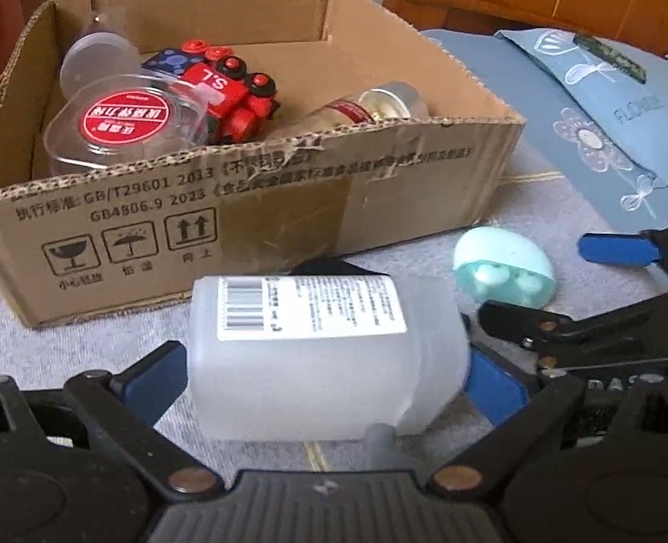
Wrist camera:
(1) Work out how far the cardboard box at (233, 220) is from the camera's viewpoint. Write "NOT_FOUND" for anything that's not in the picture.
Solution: roughly 17.3 cm
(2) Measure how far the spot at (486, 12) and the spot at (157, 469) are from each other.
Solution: roughly 91.5 cm
